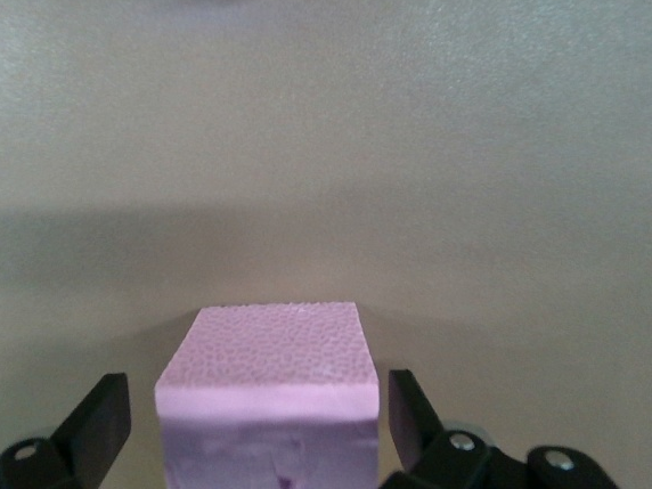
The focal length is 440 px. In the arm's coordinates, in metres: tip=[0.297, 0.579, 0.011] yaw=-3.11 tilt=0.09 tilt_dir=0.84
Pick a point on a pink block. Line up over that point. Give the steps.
Pink block: at (268, 386)
Spot straight below the gripper: (260, 377)
Error right in the image ≈ 0.007 m
Error up in the image ≈ 0.023 m (measured parallel to the ground, though from here the point appears below the landing spot)
Image right, in the arm's axes = (cos(yaw), sin(yaw)) = (cos(-3.11), sin(-3.11)) = (-1.000, -0.032)
Image up, in the arm's axes = (-sin(yaw), cos(yaw)) = (0.032, -1.000)
Move = error right × image right + error up × image up = 0.007 × (-1.000, -0.032) + 0.023 × (0.032, -1.000) = (-0.006, -0.023) m
New position = tip + move = (0.297, 0.579) + (-0.006, -0.023) = (0.291, 0.556) m
Distance to move = √((-0.006)² + (-0.023)²) = 0.024 m
Lined up already (within 0.02 m)? 0.024 ≥ 0.02, so no
